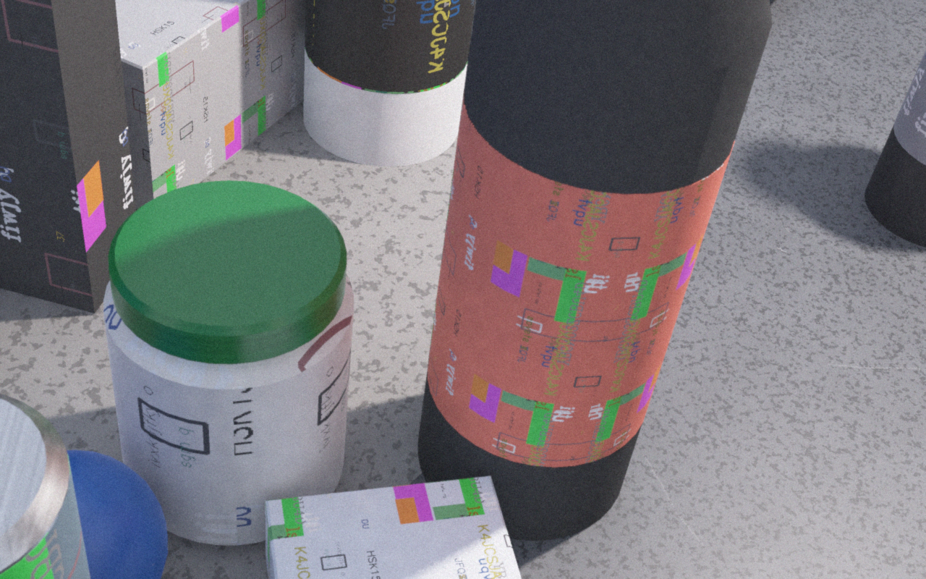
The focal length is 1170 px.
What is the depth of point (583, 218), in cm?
30.4
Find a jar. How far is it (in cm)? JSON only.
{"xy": [229, 353], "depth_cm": 32.2}
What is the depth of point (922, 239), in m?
0.544
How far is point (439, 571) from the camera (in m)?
0.349
